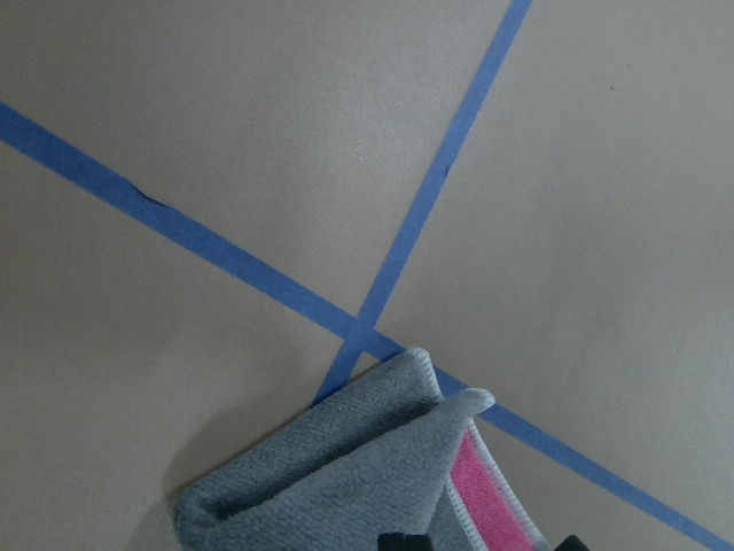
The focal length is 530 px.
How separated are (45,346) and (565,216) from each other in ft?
0.791

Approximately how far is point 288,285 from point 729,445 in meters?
0.342

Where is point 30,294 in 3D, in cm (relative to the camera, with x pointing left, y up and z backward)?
(10.6, -0.5, -16.8)

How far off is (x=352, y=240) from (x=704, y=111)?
263 mm

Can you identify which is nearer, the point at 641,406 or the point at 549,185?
the point at 549,185

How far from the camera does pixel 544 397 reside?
27.8cm

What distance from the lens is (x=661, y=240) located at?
32.0cm

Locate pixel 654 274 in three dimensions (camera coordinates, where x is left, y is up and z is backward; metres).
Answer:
(-0.172, 0.002, -0.318)

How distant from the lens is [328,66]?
0.212 meters

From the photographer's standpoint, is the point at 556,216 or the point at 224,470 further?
the point at 556,216

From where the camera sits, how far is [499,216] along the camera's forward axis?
0.258 m

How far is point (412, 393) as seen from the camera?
0.222m

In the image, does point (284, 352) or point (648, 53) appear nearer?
point (284, 352)

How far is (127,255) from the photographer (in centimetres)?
18.1

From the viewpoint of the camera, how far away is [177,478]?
7.55 inches

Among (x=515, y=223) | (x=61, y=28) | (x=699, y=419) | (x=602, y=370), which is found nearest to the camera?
(x=61, y=28)

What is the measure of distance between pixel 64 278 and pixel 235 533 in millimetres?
104

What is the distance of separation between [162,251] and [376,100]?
4.19 inches

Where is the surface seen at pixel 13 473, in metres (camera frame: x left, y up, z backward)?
(0.112, -0.062, -0.168)

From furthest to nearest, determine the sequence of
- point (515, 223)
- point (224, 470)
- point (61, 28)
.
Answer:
point (515, 223)
point (224, 470)
point (61, 28)

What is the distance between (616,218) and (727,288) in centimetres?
12.4

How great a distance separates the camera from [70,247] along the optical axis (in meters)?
0.172

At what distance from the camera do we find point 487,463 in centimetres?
24.9
